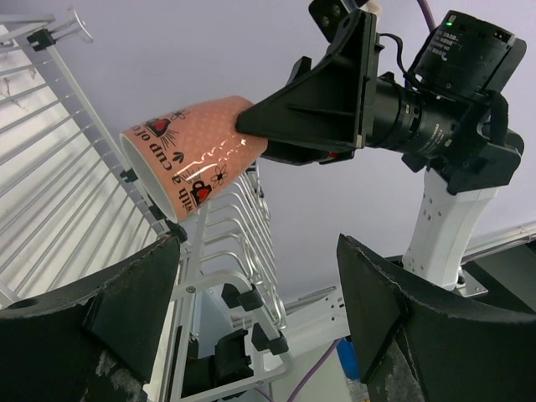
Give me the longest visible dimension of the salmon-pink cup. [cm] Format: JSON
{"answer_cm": 8.4}
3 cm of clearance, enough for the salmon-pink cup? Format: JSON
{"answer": false}
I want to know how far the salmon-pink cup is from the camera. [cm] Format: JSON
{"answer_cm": 19.4}
